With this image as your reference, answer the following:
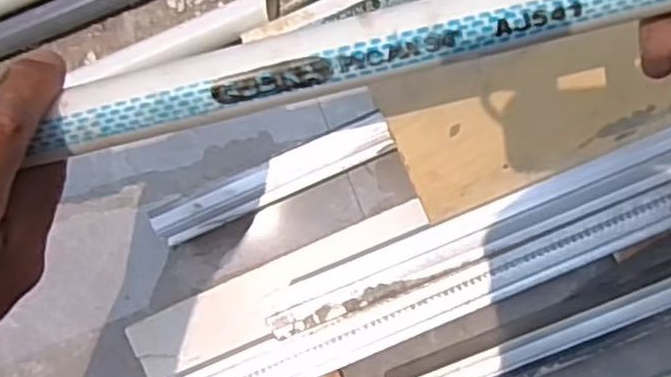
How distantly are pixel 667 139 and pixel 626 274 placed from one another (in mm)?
107

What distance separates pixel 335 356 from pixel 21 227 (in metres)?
0.246

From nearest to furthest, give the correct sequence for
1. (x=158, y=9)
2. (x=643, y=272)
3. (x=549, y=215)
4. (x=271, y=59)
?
(x=271, y=59), (x=549, y=215), (x=643, y=272), (x=158, y=9)

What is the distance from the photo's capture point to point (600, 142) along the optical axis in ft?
1.463

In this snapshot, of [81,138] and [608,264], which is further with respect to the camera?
[608,264]

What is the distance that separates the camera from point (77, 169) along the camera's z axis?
20.07 inches

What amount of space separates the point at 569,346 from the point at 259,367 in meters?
0.202

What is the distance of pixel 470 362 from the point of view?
471 millimetres

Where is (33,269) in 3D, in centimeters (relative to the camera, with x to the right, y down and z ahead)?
(-12.1, 3.3, 28.6)

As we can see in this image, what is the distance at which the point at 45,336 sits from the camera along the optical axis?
521 mm

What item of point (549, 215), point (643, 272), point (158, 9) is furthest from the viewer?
point (158, 9)

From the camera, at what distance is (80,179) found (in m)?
0.510

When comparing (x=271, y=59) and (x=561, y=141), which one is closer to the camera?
(x=271, y=59)

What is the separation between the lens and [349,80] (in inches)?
10.17

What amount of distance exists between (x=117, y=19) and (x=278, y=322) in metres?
0.261

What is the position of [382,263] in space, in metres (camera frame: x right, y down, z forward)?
(0.029, 0.046, 0.436)

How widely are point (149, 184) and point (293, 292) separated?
148 millimetres

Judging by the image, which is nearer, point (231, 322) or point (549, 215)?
point (549, 215)

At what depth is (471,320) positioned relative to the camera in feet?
1.627

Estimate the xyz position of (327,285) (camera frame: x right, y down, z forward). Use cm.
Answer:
(-0.5, 6.0, 43.8)

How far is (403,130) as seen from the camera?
1.452ft

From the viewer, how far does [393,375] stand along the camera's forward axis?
48.8 cm

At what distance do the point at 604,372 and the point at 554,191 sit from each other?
152 mm
